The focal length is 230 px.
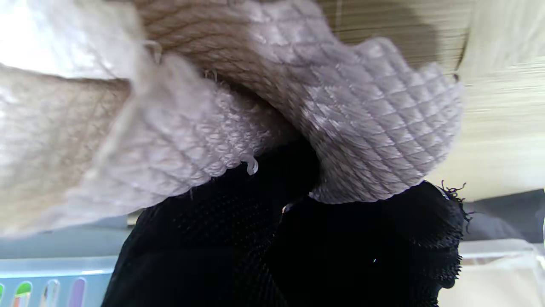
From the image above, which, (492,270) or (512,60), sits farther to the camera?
(492,270)

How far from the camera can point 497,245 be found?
0.498 m

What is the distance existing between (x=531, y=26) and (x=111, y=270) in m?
0.270

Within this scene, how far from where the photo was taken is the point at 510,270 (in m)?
0.476

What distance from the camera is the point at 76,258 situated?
0.185 metres

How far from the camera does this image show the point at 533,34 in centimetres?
6.4

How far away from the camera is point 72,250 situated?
0.191 m

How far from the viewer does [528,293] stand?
0.454 metres

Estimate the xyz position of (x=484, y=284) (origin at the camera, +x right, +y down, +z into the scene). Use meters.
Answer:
(0.472, 0.271, 0.491)

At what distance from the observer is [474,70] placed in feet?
0.254

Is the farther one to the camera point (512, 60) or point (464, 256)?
point (464, 256)

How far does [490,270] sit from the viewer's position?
0.495 m

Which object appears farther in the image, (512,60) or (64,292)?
(64,292)

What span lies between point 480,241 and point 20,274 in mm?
760

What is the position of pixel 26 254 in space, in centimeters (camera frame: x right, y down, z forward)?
(-19.1, 7.7, 18.3)

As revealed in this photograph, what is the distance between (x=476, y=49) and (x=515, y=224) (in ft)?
2.138

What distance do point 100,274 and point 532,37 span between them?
0.290 meters

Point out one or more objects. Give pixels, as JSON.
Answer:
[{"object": "cloth", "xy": [298, 111]}]
